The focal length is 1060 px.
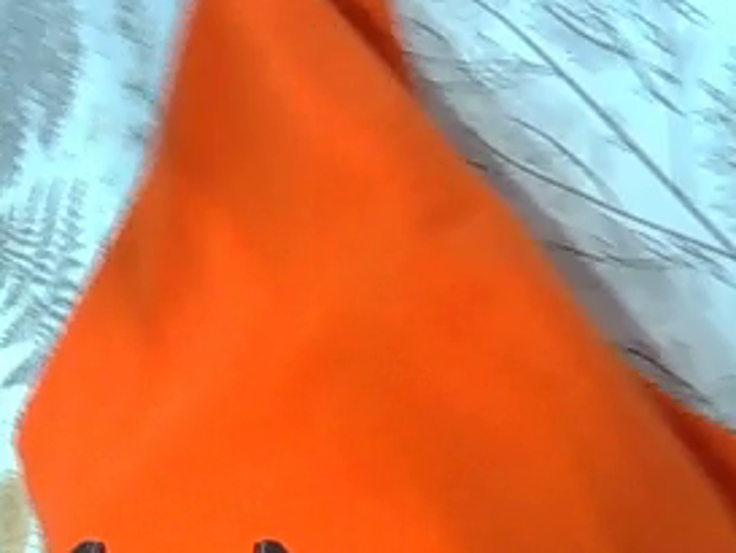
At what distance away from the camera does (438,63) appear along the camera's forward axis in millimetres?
274

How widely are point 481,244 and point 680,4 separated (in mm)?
60

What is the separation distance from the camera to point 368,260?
242 millimetres

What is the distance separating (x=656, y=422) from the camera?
189 mm

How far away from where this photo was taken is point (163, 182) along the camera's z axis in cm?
30.7

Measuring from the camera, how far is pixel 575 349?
20.1cm

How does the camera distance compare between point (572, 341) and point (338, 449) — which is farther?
point (338, 449)

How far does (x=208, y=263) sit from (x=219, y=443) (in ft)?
0.16

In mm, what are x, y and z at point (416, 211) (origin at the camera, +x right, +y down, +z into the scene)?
(10, -13, 233)

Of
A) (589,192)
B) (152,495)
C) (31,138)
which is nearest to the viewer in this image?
(589,192)

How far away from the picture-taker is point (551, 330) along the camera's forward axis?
8.06 inches

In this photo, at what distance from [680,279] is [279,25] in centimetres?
12.3

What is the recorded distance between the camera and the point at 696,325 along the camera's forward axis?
211mm

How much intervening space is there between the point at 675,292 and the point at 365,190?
69mm

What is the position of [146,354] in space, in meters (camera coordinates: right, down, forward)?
(-0.065, 0.023, 0.308)

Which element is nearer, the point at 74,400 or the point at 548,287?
the point at 548,287

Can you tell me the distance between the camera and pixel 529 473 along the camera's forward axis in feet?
0.67

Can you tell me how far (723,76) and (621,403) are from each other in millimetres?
68

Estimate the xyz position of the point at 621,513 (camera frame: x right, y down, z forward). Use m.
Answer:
(0.044, 0.041, 0.189)

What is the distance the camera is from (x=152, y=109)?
0.37 meters

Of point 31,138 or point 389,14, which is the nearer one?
point 389,14

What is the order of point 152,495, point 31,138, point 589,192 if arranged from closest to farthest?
point 589,192
point 152,495
point 31,138

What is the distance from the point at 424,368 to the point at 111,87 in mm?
222
